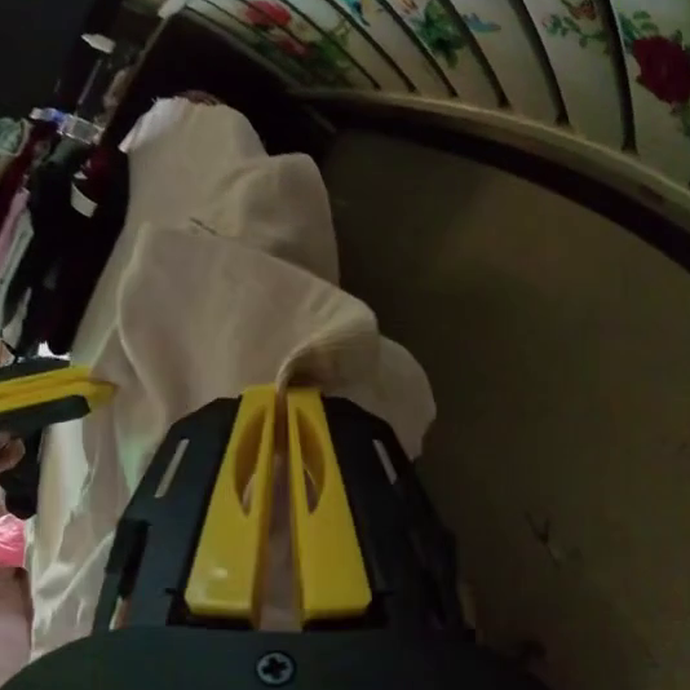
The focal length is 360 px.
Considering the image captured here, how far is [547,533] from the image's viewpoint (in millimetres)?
792

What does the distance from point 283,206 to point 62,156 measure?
53.3cm

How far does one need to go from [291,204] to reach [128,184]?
0.480 meters

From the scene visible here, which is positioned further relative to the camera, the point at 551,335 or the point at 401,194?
the point at 401,194

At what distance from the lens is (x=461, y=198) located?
1143 millimetres

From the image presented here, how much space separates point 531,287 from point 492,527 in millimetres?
661

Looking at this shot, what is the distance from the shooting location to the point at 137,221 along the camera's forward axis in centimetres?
45.9

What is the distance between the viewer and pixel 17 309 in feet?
1.672

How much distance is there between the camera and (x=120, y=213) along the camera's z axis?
50.6 centimetres

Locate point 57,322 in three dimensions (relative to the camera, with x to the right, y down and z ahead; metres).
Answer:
(-0.560, -0.062, 0.563)

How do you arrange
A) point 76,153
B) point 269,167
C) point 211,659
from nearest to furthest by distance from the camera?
point 211,659, point 269,167, point 76,153

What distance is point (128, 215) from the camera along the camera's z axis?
49.8 centimetres

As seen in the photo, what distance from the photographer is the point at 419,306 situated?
45.57 inches

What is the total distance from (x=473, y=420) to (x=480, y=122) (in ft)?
2.540

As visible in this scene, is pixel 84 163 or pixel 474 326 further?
pixel 474 326

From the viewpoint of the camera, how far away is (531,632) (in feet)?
2.360

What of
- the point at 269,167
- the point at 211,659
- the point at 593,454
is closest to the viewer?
the point at 211,659

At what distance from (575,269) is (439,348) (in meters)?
0.457

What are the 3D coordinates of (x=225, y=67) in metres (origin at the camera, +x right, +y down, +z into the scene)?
(-0.380, -1.043, 1.081)

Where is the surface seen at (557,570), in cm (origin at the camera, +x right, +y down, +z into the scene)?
(58.2, 54.6, 74.5)

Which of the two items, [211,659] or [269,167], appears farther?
[269,167]

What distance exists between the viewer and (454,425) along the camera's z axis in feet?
3.318

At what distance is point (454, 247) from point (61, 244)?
105.7 cm
